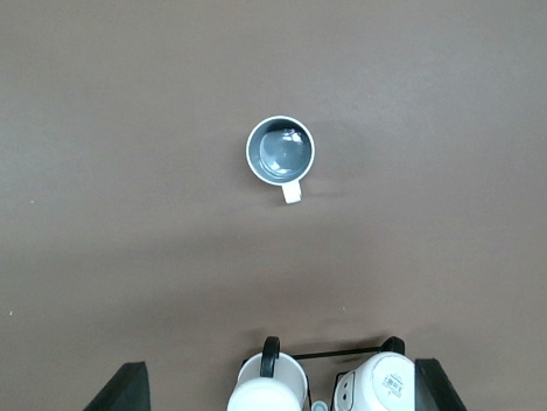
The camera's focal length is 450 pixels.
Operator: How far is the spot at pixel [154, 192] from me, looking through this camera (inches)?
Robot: 26.0
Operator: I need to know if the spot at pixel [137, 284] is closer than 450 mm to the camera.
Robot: no
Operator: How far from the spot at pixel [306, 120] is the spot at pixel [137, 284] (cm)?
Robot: 34.3
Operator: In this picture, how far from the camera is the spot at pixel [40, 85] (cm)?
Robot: 65.9
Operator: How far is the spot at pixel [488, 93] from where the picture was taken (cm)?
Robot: 59.3
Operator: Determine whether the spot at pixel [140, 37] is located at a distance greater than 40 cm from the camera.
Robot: yes
